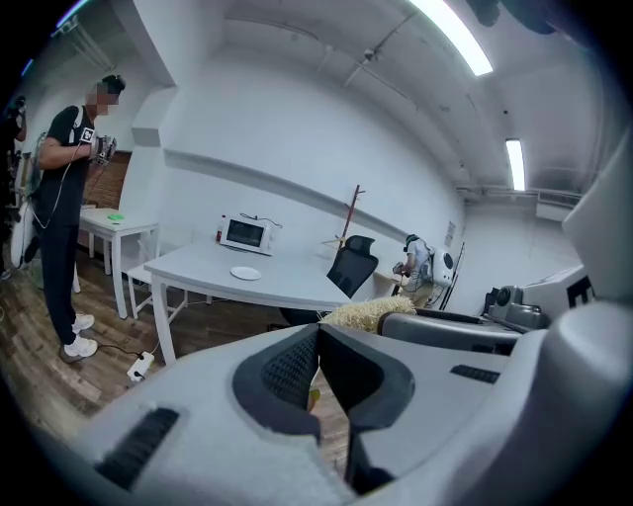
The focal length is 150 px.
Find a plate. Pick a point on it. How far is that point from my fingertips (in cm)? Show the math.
Where the fingertips would meet: at (327, 320), depth ~ 11.0 cm
Plate: at (245, 275), depth ~ 65.7 cm
Ahead = object depth - fingertip depth = 65.7 - 11.0 = 54.7 cm
Right of the fingertips ~ -34.1 cm
Down from the fingertips ~ 5.7 cm
Distance = sqrt(ahead**2 + right**2 + down**2) = sqrt(54.7**2 + (-34.1)**2 + 5.7**2) = 64.7 cm
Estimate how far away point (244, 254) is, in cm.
100.3
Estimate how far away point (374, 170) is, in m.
1.68
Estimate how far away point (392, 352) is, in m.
0.06
